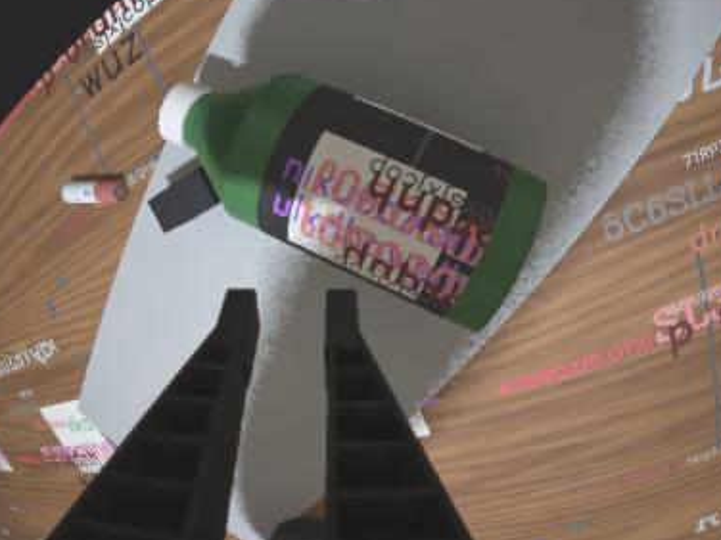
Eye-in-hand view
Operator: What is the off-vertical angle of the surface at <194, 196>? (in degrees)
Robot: 90°
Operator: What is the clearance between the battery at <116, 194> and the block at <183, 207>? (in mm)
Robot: 36 mm
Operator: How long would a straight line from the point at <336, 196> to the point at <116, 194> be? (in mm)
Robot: 168 mm
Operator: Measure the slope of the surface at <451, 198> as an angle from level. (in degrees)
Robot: 33°
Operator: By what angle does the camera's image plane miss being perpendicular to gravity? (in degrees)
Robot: 26°
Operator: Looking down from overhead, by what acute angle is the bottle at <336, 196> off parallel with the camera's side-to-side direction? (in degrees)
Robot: 21°
